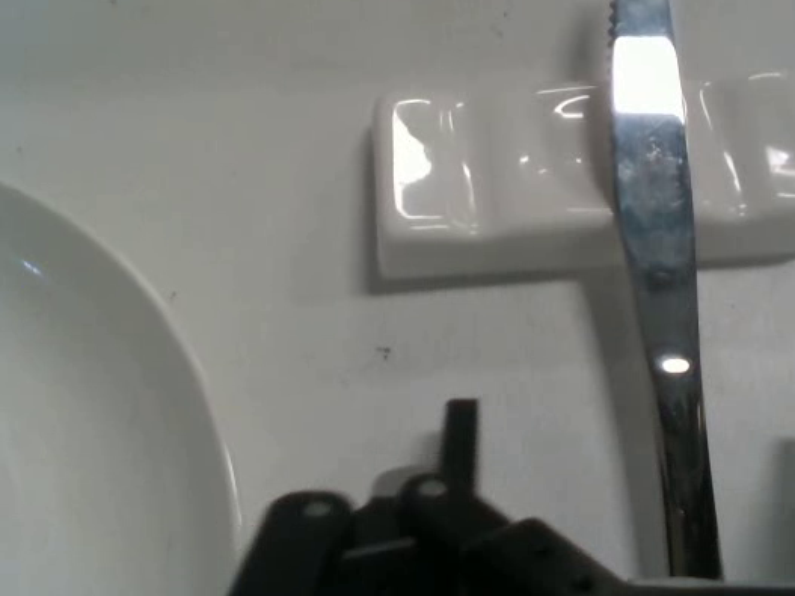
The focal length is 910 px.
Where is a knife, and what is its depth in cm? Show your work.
Position in the image: (666, 269)
Endpoints: (627, 255), (694, 249)
Apparent size = sqrt((694 - 627)^2 + (255 - 249)^2) = 67 px
True size ≈ 1.5 cm
Depth = focal length * true size / apparent size = 910 * 1.5 / 67 = 20.4 cm
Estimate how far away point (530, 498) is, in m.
0.204
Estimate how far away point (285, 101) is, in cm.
23.6
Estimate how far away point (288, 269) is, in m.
0.221
